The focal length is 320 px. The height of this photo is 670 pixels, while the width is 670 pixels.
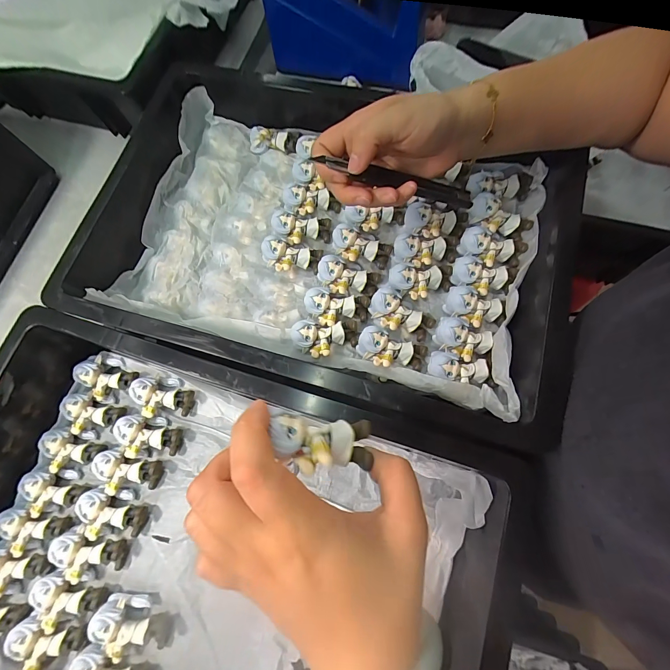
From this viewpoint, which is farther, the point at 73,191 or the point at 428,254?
the point at 73,191

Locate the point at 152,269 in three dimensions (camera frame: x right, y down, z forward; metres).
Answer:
(-0.204, -0.073, 0.363)

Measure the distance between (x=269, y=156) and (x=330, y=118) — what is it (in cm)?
8.3

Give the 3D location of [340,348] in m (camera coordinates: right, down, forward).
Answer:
(0.005, 0.013, 0.321)

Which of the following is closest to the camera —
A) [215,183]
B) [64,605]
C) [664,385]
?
[664,385]

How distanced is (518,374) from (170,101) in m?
0.46

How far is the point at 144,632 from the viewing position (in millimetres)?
273

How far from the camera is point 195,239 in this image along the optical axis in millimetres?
368

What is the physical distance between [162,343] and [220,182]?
22.3 centimetres

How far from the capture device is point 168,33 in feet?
1.21

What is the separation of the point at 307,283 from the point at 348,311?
0.204 feet

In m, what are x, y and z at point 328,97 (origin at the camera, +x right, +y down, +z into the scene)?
(-0.007, -0.251, 0.344)

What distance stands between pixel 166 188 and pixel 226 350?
0.778 ft

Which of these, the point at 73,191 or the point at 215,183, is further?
the point at 73,191

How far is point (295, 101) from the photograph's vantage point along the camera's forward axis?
1.183 ft

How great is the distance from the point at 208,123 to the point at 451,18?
1.184 feet

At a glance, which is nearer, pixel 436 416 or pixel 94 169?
pixel 436 416

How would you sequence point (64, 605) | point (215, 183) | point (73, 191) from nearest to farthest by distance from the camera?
point (64, 605), point (215, 183), point (73, 191)

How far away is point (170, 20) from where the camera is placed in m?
0.38

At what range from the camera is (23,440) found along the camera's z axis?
324mm

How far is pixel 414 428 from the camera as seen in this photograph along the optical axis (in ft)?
0.79

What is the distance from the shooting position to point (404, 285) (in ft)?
1.03

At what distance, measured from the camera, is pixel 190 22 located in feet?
1.25
